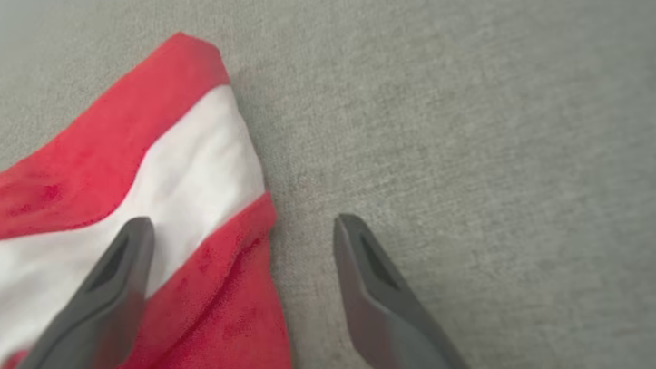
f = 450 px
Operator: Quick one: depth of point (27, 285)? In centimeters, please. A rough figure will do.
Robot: approx. 10cm
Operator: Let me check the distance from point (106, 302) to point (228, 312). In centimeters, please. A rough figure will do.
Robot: approx. 4cm
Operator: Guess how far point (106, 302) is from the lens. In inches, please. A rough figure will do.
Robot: approx. 3in
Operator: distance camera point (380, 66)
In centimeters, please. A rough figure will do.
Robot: approx. 14cm
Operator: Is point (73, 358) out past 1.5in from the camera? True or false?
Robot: true
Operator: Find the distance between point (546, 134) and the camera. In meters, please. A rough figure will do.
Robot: approx. 0.11m
